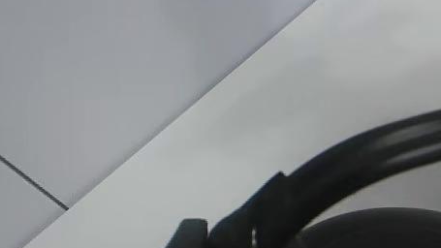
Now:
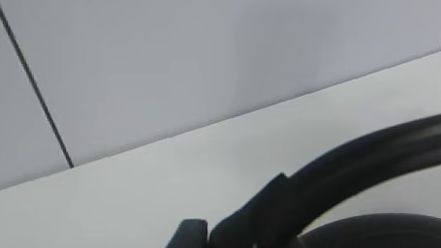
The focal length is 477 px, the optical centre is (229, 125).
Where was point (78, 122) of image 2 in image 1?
[52, 163]
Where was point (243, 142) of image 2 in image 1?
[221, 115]
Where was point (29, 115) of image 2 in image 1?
[0, 177]
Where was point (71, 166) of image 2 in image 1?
[65, 208]
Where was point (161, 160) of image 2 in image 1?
[149, 166]
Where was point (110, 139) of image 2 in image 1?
[92, 167]
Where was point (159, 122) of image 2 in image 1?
[132, 130]
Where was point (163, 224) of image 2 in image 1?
[168, 229]
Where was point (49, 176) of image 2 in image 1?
[51, 225]
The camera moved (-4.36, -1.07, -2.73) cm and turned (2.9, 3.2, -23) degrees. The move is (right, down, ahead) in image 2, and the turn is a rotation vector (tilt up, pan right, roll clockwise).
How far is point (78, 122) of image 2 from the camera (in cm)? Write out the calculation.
In image 1: (52, 163)
Lens distortion: small
Without the rotation = (52, 163) rotated by (-2.9, -3.2, 23) degrees = (16, 108)
Parallax in x = 16 − 78 = -62 px
Pixels from centre = 16 − 229 = -213 px
Depth = (focal length × move right − pixels from centre × move ahead) ÷ parallax = (477 × (-4.36) − (-213) × (-2.73)) ÷ (-62) = (-2079.72 − 581.49) ÷ (-62) = -2661.21 ÷ (-62) = 42.9 cm
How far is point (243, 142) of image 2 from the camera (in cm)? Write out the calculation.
In image 1: (221, 115)
Lens distortion: small
Without the rotation = (221, 115) rotated by (-2.9, -3.2, 23) degrees = (195, 131)
Parallax in x = 195 − 243 = -48 px
Pixels from centre = 195 − 229 = -34 px
Depth = (focal length × move right − pixels from centre × move ahead) ÷ parallax = (477 × (-4.36) − (-34) × (-2.73)) ÷ (-48) = (-2079.72 − 92.82) ÷ (-48) = -2172.54 ÷ (-48) = 45.3 cm
